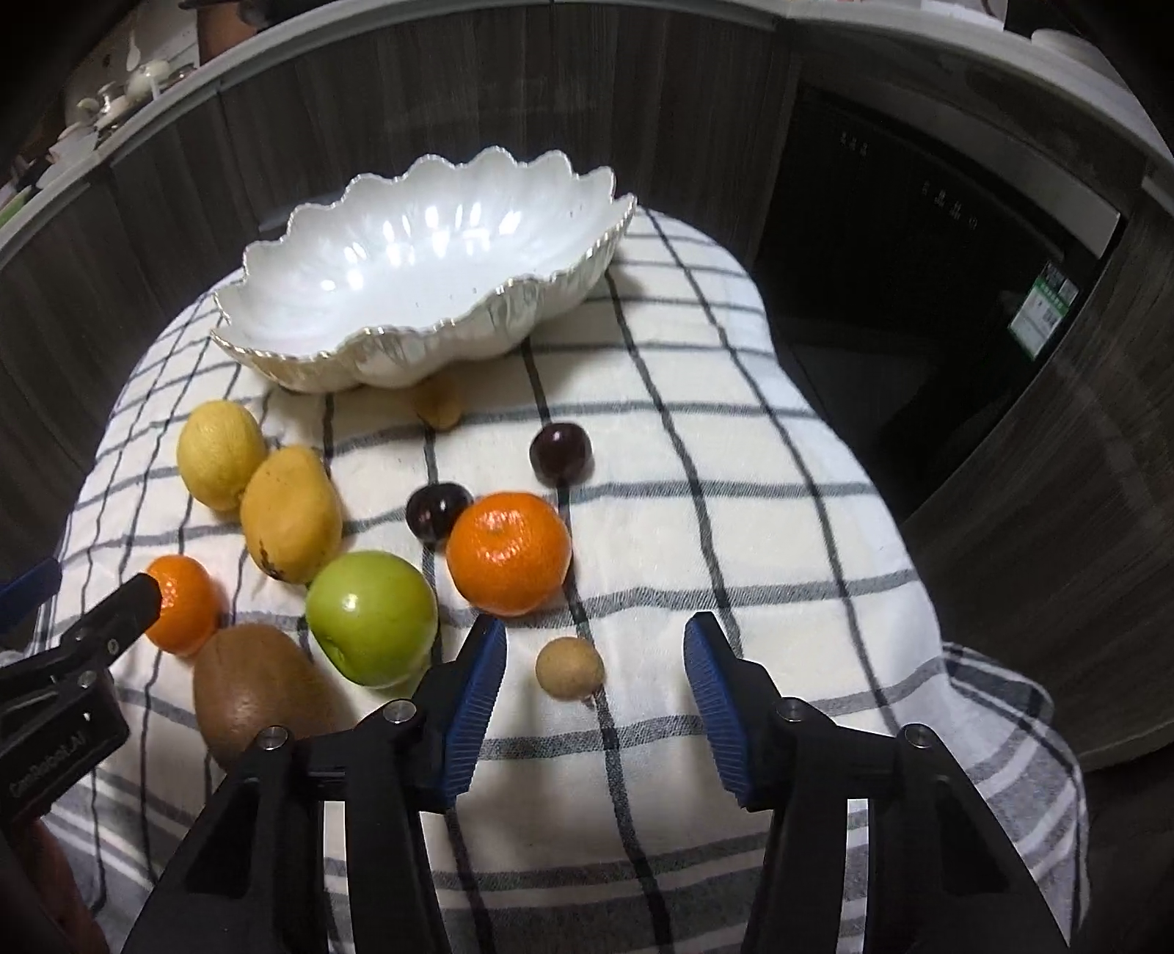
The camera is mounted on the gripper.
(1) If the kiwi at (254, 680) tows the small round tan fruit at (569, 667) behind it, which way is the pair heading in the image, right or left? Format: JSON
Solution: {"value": "left"}
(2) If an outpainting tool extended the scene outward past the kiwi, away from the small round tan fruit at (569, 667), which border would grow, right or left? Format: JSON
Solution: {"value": "left"}
